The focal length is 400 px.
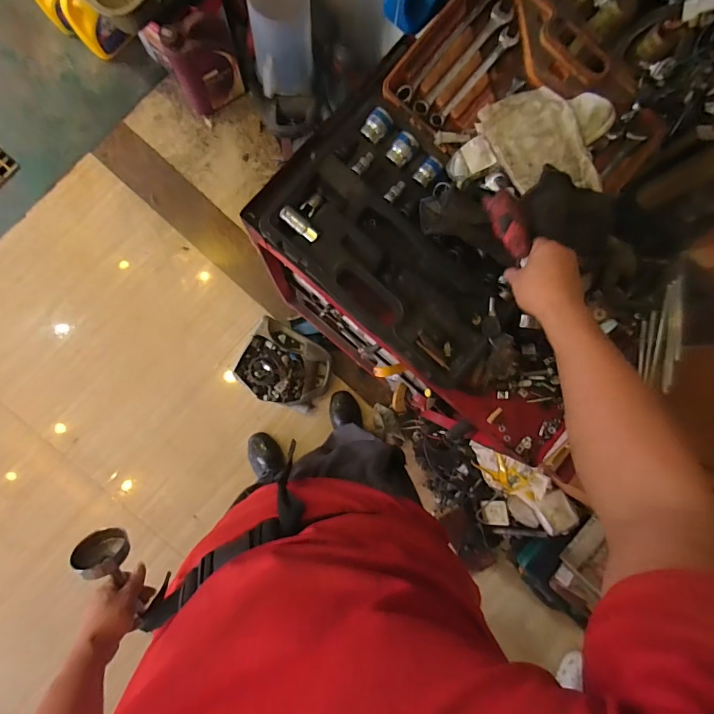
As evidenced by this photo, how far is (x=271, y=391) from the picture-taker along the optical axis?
1.322 meters

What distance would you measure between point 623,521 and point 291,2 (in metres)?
1.467

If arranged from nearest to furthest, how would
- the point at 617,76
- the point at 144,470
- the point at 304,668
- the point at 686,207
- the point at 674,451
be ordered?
the point at 304,668
the point at 674,451
the point at 617,76
the point at 686,207
the point at 144,470

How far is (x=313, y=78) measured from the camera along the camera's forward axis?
136.9 cm

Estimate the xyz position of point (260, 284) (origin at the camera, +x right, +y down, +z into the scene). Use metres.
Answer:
(-0.340, -0.256, 1.396)

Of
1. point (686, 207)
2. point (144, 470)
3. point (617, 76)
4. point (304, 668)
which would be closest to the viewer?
point (304, 668)

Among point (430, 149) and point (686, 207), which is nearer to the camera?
point (430, 149)

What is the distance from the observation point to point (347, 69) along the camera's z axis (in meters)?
1.364

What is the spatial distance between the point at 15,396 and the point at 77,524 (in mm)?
497

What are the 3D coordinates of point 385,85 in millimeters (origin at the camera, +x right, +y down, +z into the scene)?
(44, -416, 607)

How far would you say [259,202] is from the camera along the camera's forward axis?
620 mm

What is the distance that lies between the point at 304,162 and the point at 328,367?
32.10 inches

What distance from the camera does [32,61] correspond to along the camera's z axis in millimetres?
1404

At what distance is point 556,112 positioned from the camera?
1.844 ft

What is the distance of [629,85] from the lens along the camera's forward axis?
1.948 feet

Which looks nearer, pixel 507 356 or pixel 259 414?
pixel 507 356

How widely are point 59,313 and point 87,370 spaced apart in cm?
23.1

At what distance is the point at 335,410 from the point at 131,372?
0.739 metres

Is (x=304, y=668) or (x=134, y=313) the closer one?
(x=304, y=668)

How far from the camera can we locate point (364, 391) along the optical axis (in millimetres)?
1441

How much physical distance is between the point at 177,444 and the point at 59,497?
43.2cm

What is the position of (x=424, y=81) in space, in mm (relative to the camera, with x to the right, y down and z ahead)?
(104, -427, 617)

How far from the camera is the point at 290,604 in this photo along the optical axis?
303mm
